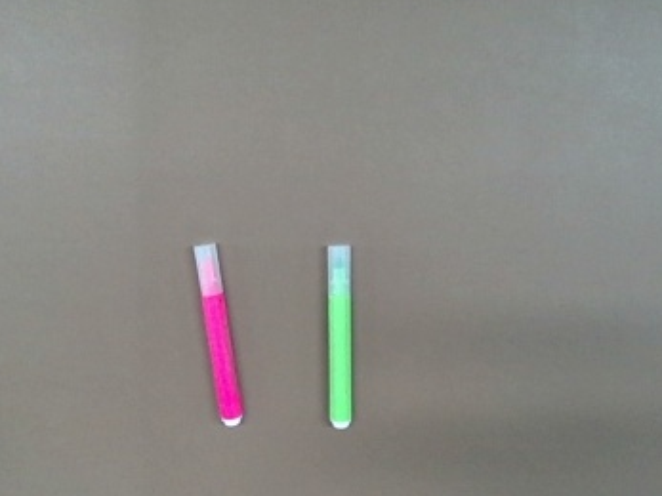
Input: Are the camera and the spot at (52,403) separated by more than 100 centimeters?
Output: no
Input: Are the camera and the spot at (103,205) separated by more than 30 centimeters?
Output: yes
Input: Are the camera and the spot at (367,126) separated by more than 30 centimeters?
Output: yes
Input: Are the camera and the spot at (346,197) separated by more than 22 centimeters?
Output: yes
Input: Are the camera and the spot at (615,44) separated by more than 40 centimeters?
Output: yes
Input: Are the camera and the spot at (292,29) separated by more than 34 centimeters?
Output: yes
